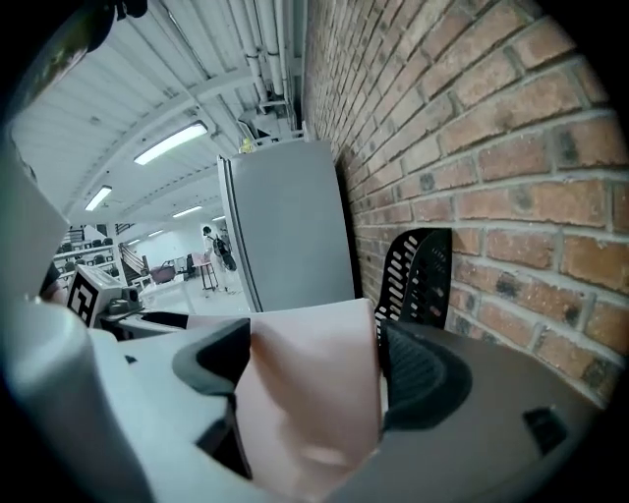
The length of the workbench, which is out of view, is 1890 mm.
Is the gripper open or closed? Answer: The gripper is partly open, with its jaws on either side of a pale pink object.
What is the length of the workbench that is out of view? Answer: The length of the workbench is 1890 mm.
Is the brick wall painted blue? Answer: No, it is not.
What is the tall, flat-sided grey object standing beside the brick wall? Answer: It appears to be a refrigerator.
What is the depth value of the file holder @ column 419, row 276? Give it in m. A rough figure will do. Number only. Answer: 0.23
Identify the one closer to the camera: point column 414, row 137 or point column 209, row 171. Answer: point column 414, row 137
